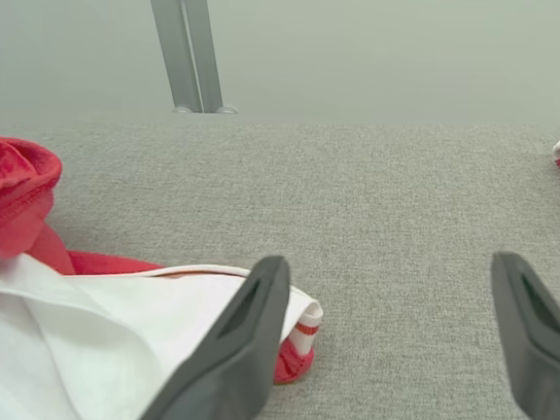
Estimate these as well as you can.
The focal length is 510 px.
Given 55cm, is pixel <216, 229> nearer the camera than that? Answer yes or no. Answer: yes
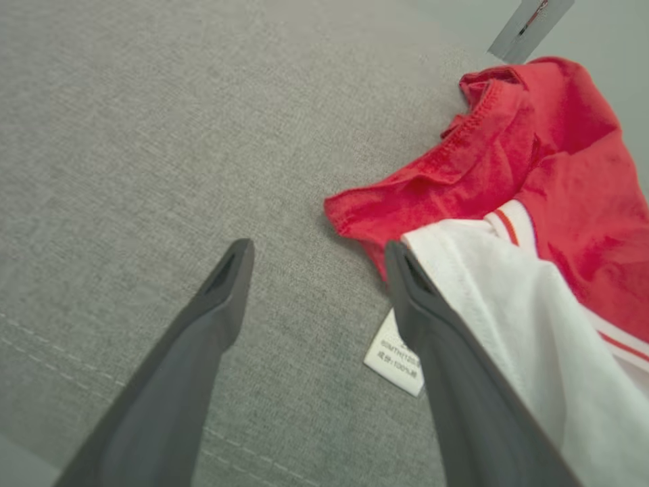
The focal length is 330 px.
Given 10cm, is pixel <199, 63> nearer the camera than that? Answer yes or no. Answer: no
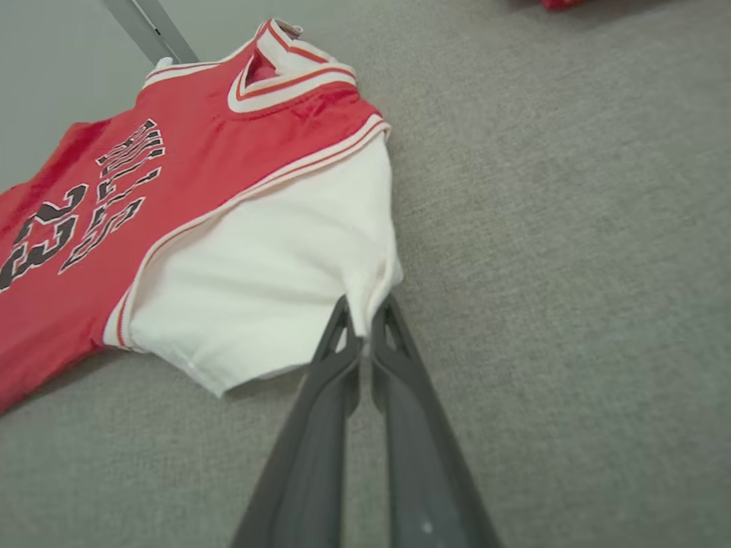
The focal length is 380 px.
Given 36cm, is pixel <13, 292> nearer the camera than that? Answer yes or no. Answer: yes
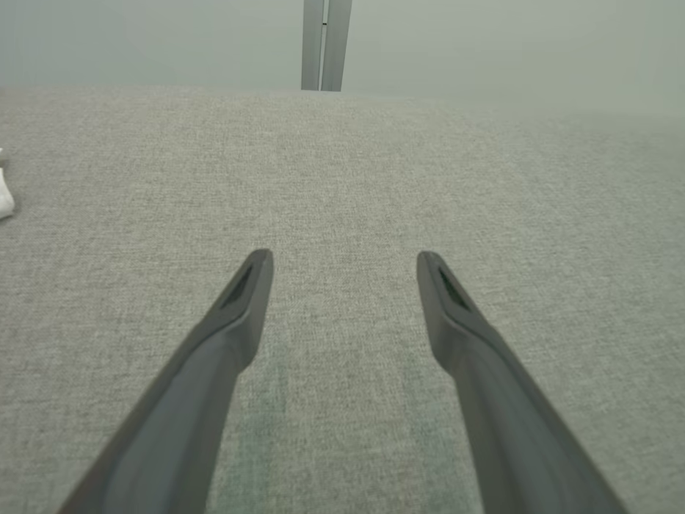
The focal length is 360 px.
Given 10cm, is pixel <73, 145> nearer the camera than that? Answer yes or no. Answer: no
